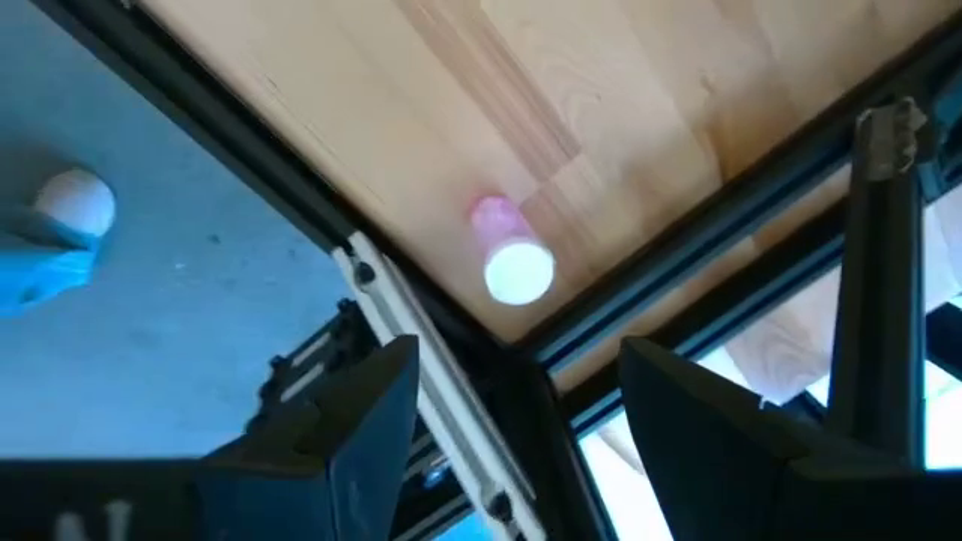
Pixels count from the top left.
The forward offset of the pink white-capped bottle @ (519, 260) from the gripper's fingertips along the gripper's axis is 75 mm.
